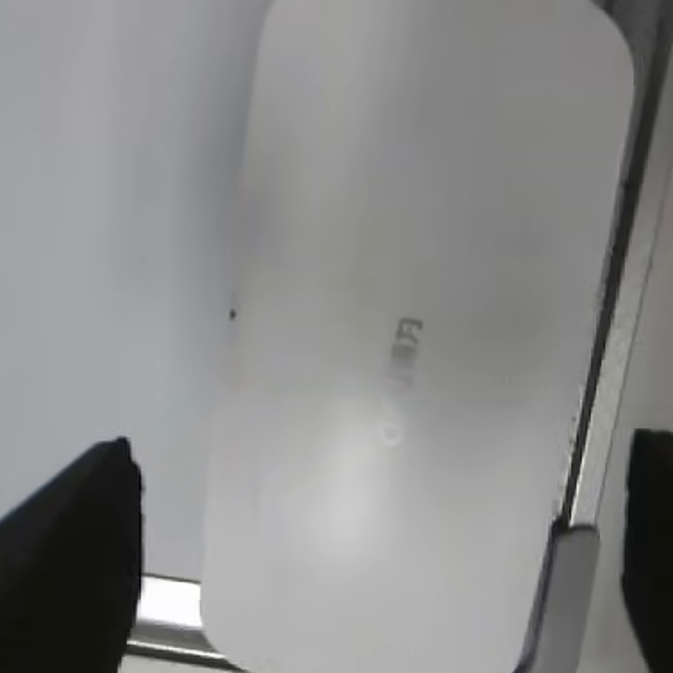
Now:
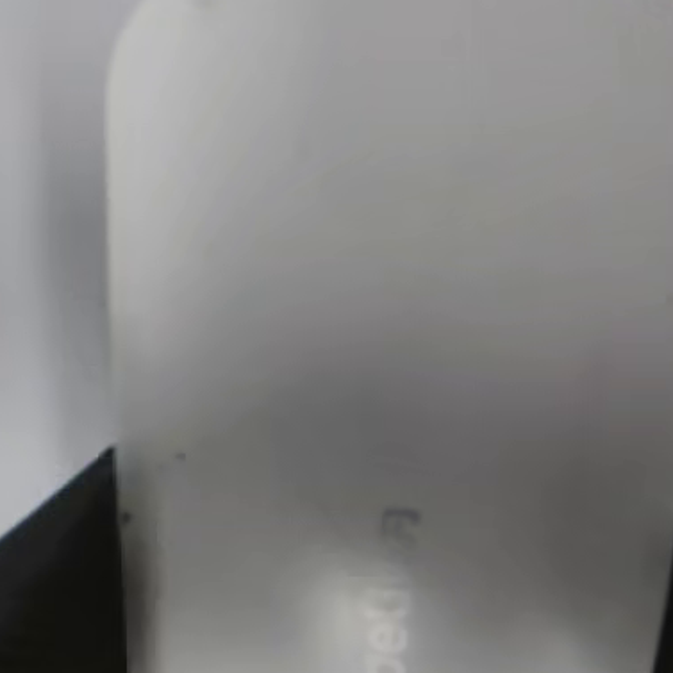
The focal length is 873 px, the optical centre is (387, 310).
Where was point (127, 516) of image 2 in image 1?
[232, 312]
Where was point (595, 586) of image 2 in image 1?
[529, 389]
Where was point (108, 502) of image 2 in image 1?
on the gripper
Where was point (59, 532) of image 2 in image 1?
on the gripper
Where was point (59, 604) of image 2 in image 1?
on the gripper
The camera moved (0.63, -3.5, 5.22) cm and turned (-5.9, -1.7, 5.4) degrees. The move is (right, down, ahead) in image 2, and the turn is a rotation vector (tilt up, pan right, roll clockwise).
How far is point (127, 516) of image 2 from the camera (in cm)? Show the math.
Same point in image 1: (232, 312)
Lens distortion: small
With the camera's turn undone = (232, 312) rotated by (5.9, 1.7, -5.4) degrees = (255, 236)
Shift in y = 236 - 516 = -280 px
Pixels from centre = 236 - 310 = -74 px
Depth = (focal length × move down - pixels from centre × move ahead) / shift = (873 × (-3.5) - (-74) × 5.22) / (-280) = (-3055.5 - (-386.28)) / (-280) = -2669.22 / (-280) = 9.5 cm
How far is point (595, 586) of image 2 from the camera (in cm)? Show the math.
Same point in image 1: (529, 389)
Lens distortion: small
With the camera's turn undone = (529, 389) rotated by (5.9, 1.7, -5.4) degrees = (558, 284)
Shift in y = 284 - 586 = -302 px
Pixels from centre = 284 - 310 = -26 px
Depth = (focal length × move down - pixels from centre × move ahead) / shift = (873 × (-3.5) - (-26) × 5.22) / (-302) = (-3055.5 - (-135.72)) / (-302) = -2919.78 / (-302) = 9.7 cm
